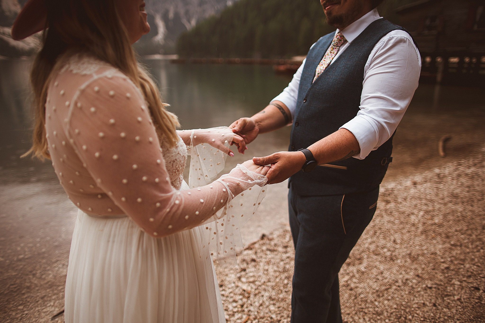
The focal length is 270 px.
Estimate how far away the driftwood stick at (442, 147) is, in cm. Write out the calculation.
Opposite edges: (448, 135), (441, 156)
Physical span ≈ 41.2 cm
Span in pixels = √((448 - 441)² + (156 - 135)²) = 22 px
Distance from the camera = focal length × physical span / span in pixels = 270 × 41.2 / 22 = 505.6 cm
